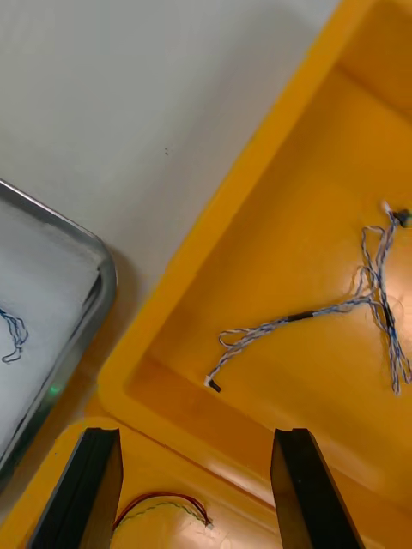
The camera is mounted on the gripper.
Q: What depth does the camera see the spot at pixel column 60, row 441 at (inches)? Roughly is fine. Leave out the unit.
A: 8
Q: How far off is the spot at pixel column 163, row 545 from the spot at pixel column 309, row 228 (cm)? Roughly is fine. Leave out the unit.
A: 30
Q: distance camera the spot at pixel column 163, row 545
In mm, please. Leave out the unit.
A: 293
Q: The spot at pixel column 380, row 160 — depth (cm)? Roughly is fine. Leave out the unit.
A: 26
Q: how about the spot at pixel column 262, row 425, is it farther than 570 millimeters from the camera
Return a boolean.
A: false
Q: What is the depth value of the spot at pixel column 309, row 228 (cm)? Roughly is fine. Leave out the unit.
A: 27
